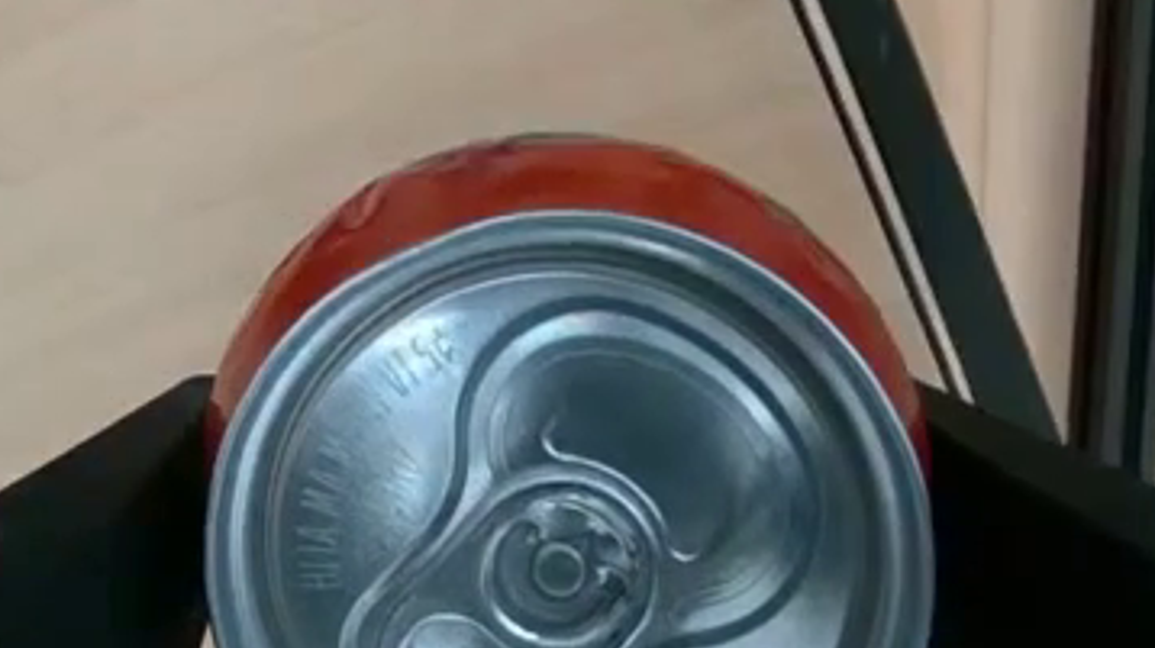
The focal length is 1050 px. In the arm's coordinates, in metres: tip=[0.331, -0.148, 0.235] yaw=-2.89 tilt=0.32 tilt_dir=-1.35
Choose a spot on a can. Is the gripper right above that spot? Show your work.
Can: at (572, 533)
Going straight down, the gripper lands at: (559, 412)
Gap right in the image ≈ -0.002 m
Gap up in the image ≈ -0.005 m
Image right, in the arm's axes = (cos(yaw), sin(yaw)) = (cos(-2.89), sin(-2.89)) = (-0.969, -0.249)
Image up, in the arm's axes = (-sin(yaw), cos(yaw)) = (0.249, -0.969)
Move = gap right × image right + gap up × image up = -0.002 × (-0.969, -0.249) + (-0.005) × (0.249, -0.969) = (0.001, 0.005) m
Goal = tip + move = (0.331, -0.148) + (0.001, 0.005) = (0.332, -0.143) m
Distance to move = √(0.001² + 0.005²) = 0.005 m
Lined up (within 0.02 m)? 0.005 < 0.02, so yes
